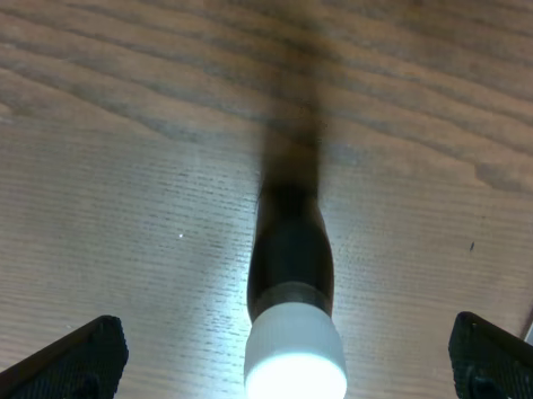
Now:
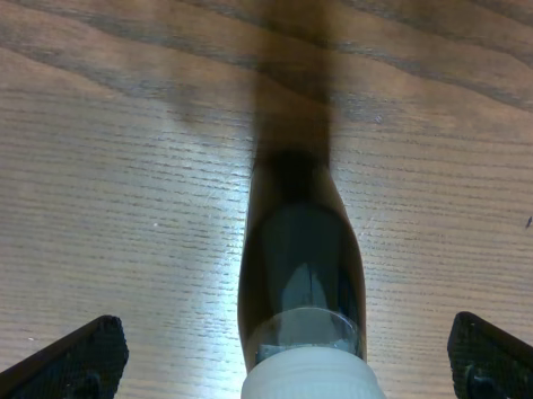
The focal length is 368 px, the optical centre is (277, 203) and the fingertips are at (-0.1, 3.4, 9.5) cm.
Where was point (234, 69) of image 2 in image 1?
[250, 123]
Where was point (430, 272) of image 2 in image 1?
[396, 283]
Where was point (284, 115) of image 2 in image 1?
[284, 157]
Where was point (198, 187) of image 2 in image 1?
[216, 207]
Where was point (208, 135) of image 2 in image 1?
[227, 169]
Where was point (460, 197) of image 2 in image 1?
[417, 224]
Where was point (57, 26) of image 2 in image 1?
[127, 88]
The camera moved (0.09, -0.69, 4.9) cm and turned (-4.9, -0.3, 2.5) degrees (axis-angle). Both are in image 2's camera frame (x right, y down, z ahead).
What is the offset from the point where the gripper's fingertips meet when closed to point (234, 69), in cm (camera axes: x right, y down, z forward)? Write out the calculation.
Same point in image 1: (250, 123)
Lens distortion: small
Corrected for the turn = (250, 123) rotated by (4.9, 0.3, -2.5) degrees = (247, 91)
Shift in y = 91 - 69 = 22 px
Pixels from centre = 91 - 203 = -112 px
Depth = (focal length * move down - pixels from centre * move ahead) / shift = (368 * (-0.69) - (-112) * 4.9) / 22 = (-253.92 - (-548.8)) / 22 = 294.88 / 22 = 13.4 cm
Right of the camera = (x - centre x) * depth / focal length = (234 - 277) * 13.4 / 368 = -1.6 cm
Down from the camera = (y - centre y) * depth / focal length = (69 - 203) * 13.4 / 368 = -4.9 cm
Offset = (right, down, depth) - fingertips = (-1.6, -4.9, 13.4) - (-0.1, 3.4, 9.5) = (-1.5, -8.3, 3.9) cm
Would closing now pinch that exact spot? no
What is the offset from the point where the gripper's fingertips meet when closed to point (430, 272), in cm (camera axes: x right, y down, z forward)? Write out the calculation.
Same point in image 1: (396, 283)
Lens distortion: small
Corrected for the turn = (396, 283) rotated by (4.9, 0.3, -2.5) degrees = (399, 245)
Shift in x = 399 - 430 = -31 px
Pixels from centre = 399 - 277 = 122 px
Depth = (focal length * move right - pixels from centre * move ahead) / shift = (368 * 0.09 - 122 * 4.9) / (-31) = (33.12 - 597.8) / (-31) = -564.68 / (-31) = 18.2 cm
Right of the camera = (x - centre x) * depth / focal length = (430 - 277) * 18.2 / 368 = 7.6 cm
Down from the camera = (y - centre y) * depth / focal length = (272 - 203) * 18.2 / 368 = 3.4 cm
Offset = (right, down, depth) - fingertips = (7.6, 3.4, 18.2) - (-0.1, 3.4, 9.5) = (7.7, 0.0, 8.7) cm
Would closing now pinch that exact spot? no
